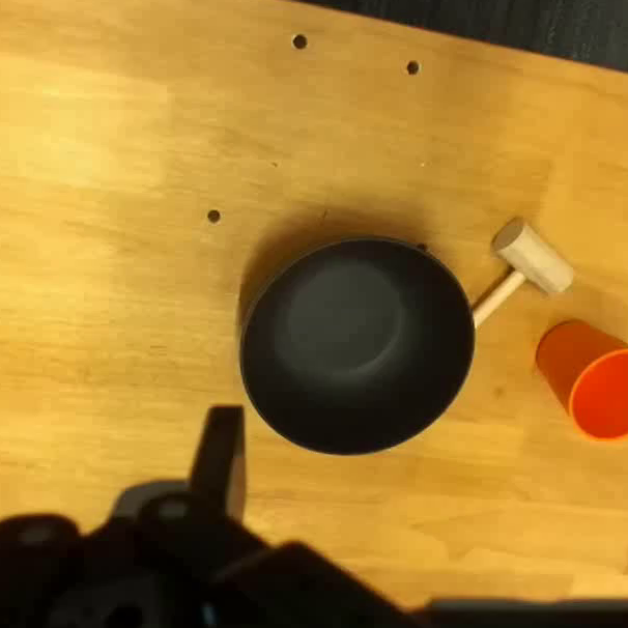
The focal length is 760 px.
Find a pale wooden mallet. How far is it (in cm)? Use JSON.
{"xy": [521, 248], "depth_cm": 56.6}
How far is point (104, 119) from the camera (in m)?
0.514
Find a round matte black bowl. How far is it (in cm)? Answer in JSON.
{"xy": [355, 351], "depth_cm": 61.0}
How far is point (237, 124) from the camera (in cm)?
52.8
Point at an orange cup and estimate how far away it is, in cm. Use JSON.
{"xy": [609, 400], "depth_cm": 61.5}
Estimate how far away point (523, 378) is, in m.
0.646
